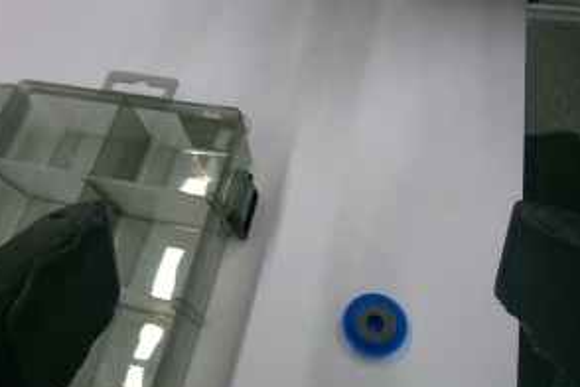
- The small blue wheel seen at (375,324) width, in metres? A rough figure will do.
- 0.03 m
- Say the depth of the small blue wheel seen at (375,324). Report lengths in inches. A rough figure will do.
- 8 in
